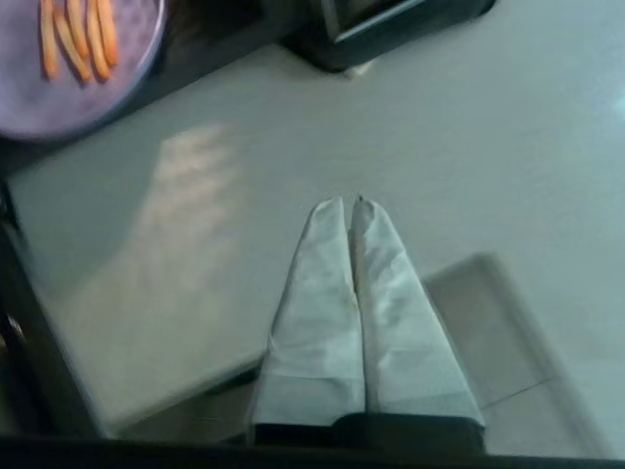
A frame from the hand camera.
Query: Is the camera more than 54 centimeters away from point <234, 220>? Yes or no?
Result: No
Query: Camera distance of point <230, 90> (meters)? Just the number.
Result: 0.385
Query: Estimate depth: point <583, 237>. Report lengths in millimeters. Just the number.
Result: 317
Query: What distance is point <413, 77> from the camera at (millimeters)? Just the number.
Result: 357
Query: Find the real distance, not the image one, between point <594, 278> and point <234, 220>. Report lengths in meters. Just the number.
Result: 0.285
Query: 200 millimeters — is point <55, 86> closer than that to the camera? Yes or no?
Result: No
